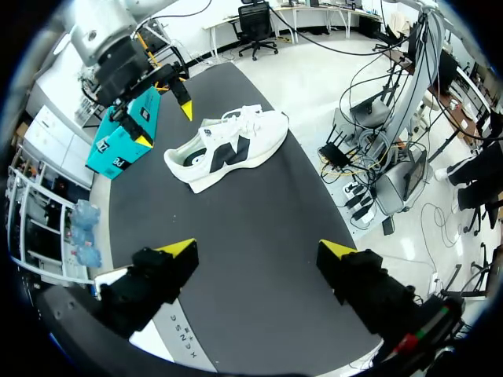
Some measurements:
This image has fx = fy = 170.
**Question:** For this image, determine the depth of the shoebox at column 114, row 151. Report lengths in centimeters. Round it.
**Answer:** Approx. 42 cm

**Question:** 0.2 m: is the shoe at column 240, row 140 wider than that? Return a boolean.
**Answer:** False

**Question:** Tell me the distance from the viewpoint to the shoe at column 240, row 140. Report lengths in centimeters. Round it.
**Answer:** Approx. 33 cm

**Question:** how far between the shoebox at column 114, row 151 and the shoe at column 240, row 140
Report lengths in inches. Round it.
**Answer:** Approx. 19 in

